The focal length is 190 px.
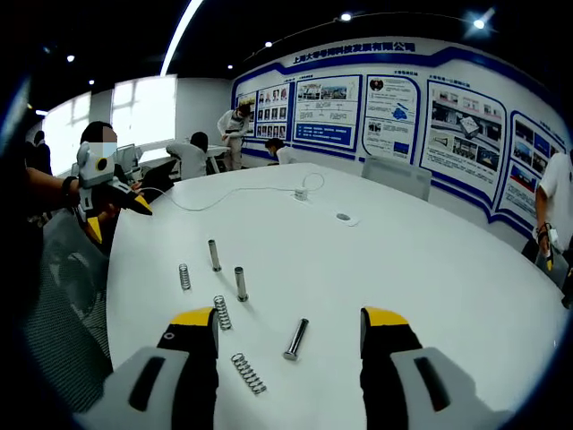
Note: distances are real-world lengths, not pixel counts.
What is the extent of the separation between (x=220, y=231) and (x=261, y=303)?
22.4 centimetres

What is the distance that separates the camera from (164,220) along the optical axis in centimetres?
43.9

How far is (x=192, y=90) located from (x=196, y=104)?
1.379ft

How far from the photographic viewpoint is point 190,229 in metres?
0.412

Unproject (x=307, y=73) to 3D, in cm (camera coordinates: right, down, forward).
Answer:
(26.8, -227.0, 223.5)

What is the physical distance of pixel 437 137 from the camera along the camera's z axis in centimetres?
133.1

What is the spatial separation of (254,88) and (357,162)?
9.479 feet

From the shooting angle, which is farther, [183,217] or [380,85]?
[380,85]

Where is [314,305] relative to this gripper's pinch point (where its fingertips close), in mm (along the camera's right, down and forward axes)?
(32, 61, 127)

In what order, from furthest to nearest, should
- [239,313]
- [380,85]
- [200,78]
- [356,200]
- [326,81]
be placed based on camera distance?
1. [200,78]
2. [326,81]
3. [380,85]
4. [356,200]
5. [239,313]

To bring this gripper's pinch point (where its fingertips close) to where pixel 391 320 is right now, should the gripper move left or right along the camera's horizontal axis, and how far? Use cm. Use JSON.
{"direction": "right", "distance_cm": 5.1}

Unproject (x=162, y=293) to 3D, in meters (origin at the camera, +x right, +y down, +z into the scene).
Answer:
(-0.202, 0.115, 0.235)

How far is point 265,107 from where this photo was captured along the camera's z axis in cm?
322.8

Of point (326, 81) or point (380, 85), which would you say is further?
point (326, 81)

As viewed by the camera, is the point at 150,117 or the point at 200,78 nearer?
the point at 150,117

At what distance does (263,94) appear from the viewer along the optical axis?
3.147 metres

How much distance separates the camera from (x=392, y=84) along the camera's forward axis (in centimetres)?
144.8

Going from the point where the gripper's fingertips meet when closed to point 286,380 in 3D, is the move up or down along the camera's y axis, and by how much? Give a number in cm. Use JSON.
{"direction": "down", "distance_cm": 11.0}

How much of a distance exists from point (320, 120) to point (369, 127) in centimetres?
78.9

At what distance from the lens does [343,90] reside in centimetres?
194.8

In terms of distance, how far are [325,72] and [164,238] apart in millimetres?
2811

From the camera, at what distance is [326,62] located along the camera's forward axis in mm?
1927

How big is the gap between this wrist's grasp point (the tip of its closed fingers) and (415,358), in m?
0.091

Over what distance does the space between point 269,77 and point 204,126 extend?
2.083 metres

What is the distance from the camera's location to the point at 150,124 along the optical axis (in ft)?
9.902

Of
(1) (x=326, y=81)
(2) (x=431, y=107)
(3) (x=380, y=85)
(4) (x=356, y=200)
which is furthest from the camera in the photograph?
(1) (x=326, y=81)

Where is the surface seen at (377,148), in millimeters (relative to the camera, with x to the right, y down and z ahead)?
(1015, -849, 1918)
